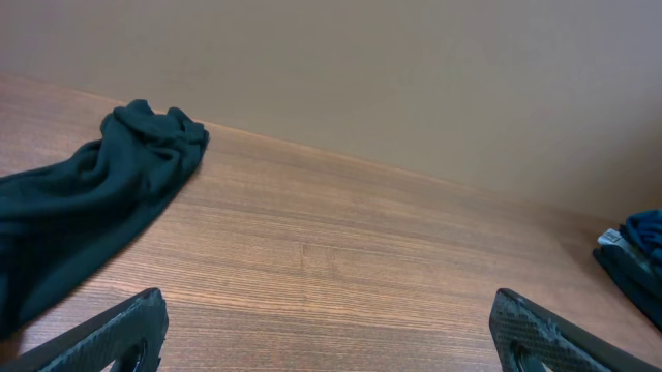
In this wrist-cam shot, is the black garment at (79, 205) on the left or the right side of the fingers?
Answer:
Left
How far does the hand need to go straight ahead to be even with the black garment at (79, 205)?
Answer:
Around 16.9 cm
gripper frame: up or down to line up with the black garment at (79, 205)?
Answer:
Down
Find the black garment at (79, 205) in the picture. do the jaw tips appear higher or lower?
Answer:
Lower
